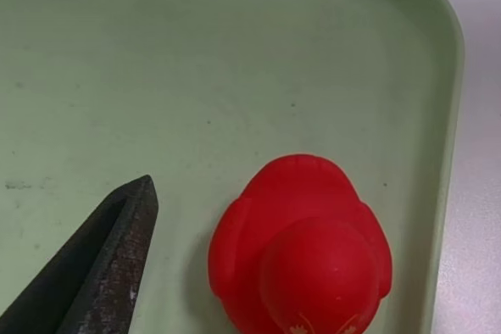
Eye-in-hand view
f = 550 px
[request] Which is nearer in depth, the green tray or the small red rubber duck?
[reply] The small red rubber duck
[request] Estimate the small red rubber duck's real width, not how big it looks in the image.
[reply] ~0.043 meters
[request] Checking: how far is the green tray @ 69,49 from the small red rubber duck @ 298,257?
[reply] ~0.103 meters
